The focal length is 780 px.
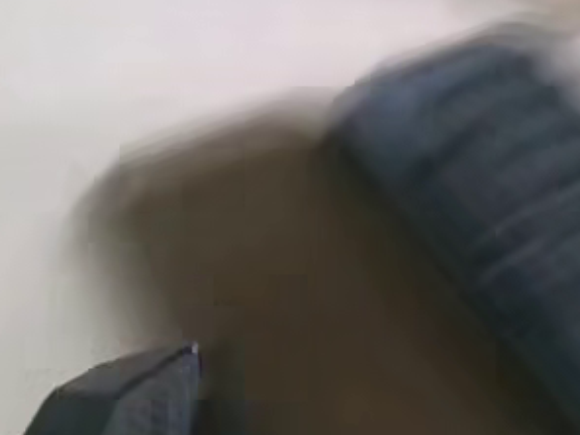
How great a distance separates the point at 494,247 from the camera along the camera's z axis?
21.0 centimetres

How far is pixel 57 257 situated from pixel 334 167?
0.283ft

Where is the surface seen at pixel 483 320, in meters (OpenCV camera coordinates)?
(0.051, 0.027, 0.201)

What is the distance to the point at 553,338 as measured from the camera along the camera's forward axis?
0.626 ft

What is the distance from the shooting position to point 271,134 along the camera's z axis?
255 mm

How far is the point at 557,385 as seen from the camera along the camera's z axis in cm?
18.4

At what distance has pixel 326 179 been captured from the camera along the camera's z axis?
24.0cm

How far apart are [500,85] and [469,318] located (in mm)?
90

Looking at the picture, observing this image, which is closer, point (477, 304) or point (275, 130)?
point (477, 304)

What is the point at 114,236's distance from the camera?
0.764 feet

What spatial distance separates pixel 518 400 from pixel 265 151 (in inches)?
4.38

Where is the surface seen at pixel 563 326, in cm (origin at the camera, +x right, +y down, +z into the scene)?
(7.0, 2.8, 19.2)

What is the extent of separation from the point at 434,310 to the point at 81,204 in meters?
0.113

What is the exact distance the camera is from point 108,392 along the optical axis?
0.262ft

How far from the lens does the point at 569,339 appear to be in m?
0.189

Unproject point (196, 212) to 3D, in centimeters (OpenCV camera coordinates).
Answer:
(-2.7, -0.1, 23.5)

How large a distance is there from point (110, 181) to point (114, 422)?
7.11 inches

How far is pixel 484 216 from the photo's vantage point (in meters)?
0.217
